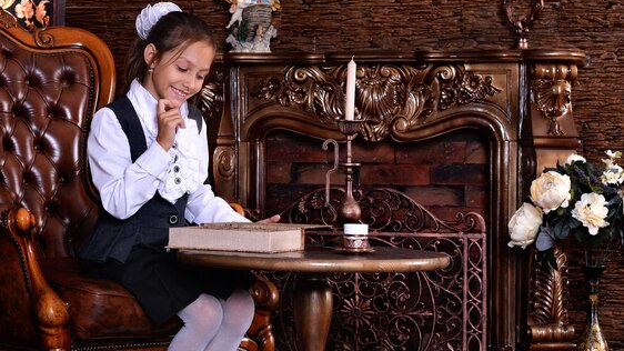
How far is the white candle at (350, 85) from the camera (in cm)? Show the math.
Endpoints: (351, 58), (349, 121)
Real size ≈ 15.5 cm
Size in pixels = √((351 - 349)² + (121 - 58)²) = 63 px
Focal length ≈ 1010 px
Depth = focal length × real size / size in pixels = 1010 × 15.5 / 63 = 248.5 cm
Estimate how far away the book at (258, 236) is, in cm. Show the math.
Endpoints: (170, 228), (326, 228)
Real size ≈ 35.5 cm
Size in pixels = 326 - 170 = 156 px
Depth = focal length × real size / size in pixels = 1010 × 35.5 / 156 = 229.8 cm
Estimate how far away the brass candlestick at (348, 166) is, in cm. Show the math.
Endpoints: (343, 118), (341, 223)
Real size ≈ 26.0 cm
Size in pixels = √((343 - 341)² + (223 - 118)²) = 105 px
Depth = focal length × real size / size in pixels = 1010 × 26.0 / 105 = 250.1 cm
